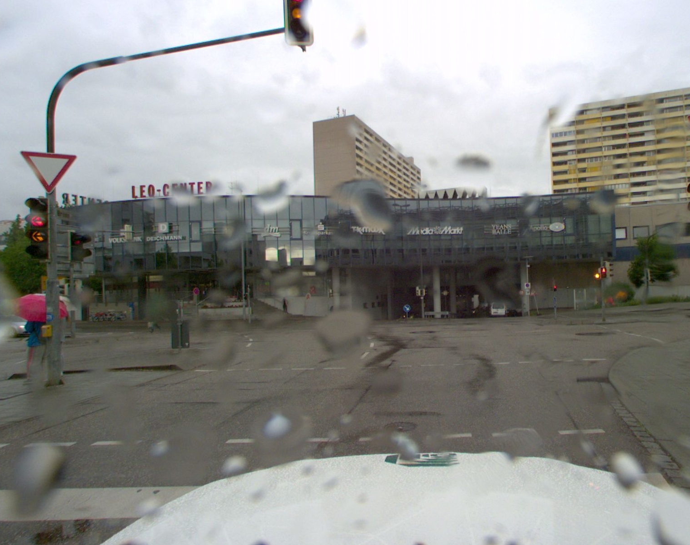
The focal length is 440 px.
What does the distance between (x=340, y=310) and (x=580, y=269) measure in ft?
95.2

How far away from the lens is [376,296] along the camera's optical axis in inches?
2230

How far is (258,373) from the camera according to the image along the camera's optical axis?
9225 mm

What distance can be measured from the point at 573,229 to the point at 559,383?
42.9m

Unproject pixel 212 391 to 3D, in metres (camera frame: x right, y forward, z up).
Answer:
(-2.05, 7.43, -1.90)

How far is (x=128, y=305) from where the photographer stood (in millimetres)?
51230

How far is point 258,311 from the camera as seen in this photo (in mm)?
47023

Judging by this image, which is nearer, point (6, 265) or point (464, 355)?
point (464, 355)

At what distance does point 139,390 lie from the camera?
8.06 m

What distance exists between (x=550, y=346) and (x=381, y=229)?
35.2 m

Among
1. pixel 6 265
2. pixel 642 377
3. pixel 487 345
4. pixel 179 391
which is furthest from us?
pixel 6 265

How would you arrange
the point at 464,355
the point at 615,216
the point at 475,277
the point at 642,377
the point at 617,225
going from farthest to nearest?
the point at 475,277 > the point at 617,225 > the point at 615,216 > the point at 464,355 > the point at 642,377

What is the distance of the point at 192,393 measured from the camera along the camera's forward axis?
7529 millimetres

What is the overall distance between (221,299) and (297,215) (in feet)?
37.0

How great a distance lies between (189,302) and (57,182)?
42.2 meters

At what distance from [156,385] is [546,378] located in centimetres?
689

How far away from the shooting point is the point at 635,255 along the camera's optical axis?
4201 centimetres

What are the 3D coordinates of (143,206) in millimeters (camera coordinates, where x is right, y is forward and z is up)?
(-3960, 9670, 1289)

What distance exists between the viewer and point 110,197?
9.38m

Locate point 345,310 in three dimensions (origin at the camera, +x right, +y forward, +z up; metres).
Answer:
(0.32, 50.39, -4.24)

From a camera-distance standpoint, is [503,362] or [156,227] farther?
[156,227]

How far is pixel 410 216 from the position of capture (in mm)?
46481

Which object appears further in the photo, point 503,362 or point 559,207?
point 559,207
